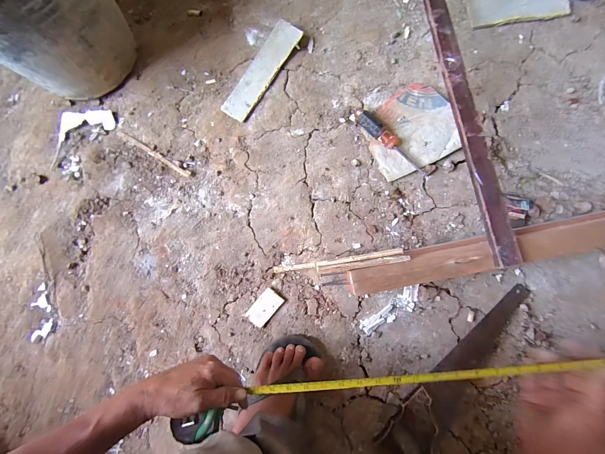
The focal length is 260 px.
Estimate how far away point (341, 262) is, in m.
0.469
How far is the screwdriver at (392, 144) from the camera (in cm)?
56.1
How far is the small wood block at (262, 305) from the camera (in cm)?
53.9
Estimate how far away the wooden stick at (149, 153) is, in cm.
60.3
